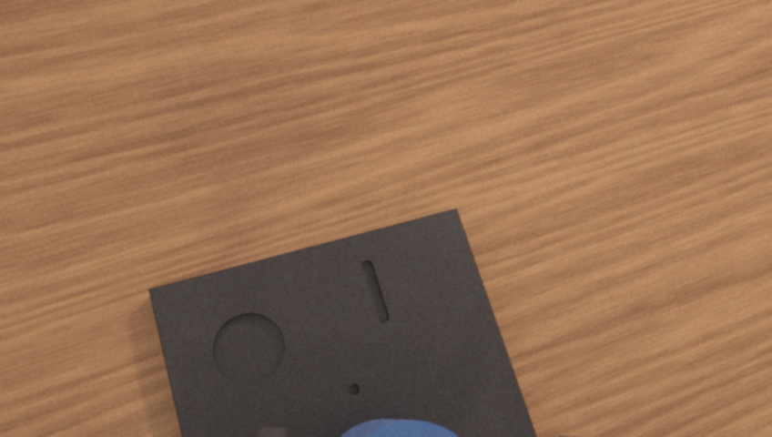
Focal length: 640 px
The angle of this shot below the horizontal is 70°.
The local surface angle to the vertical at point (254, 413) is 90°.
